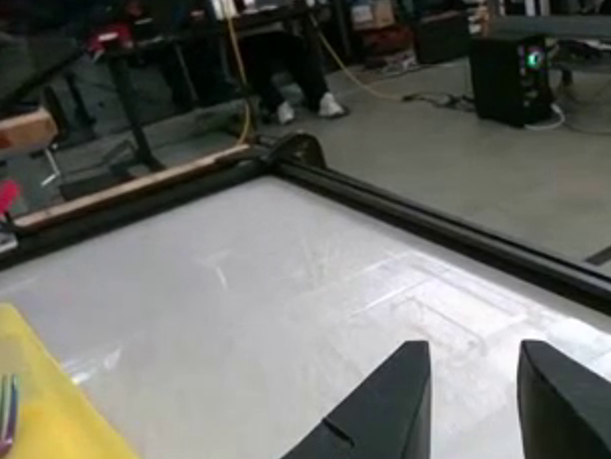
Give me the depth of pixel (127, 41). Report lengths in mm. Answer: The camera is 3784 mm from pixel (127, 41).
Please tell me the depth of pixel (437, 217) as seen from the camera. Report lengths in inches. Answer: That's 21.3 in.
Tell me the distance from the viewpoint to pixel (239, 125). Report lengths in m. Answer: It's 4.571 m away.
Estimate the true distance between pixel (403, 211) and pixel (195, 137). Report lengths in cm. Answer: I get 395.6 cm.
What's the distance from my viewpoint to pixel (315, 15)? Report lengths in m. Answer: 4.716 m from the camera.
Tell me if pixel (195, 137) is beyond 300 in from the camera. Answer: No
